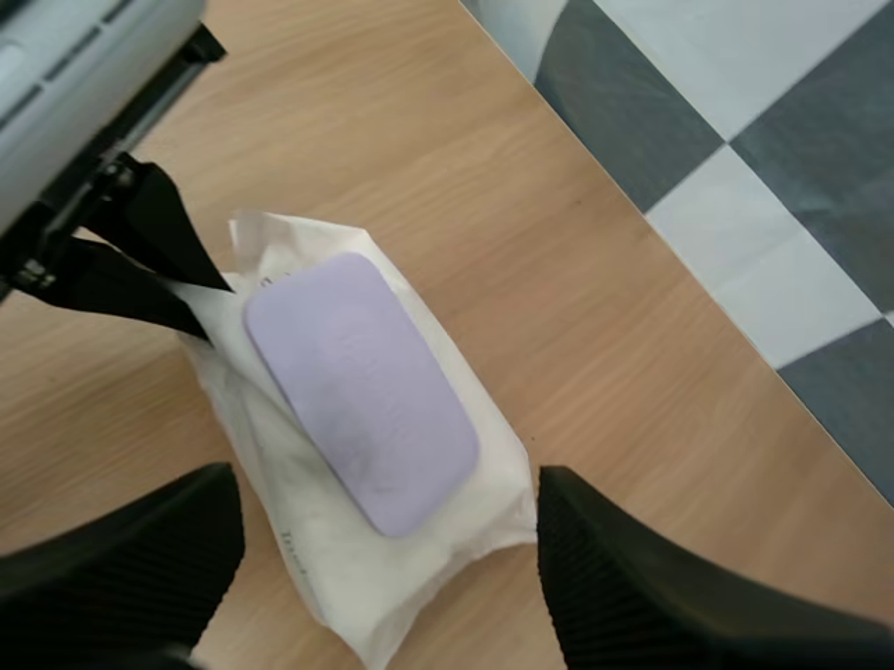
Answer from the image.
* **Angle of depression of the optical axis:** 63°
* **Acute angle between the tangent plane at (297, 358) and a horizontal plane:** 14°
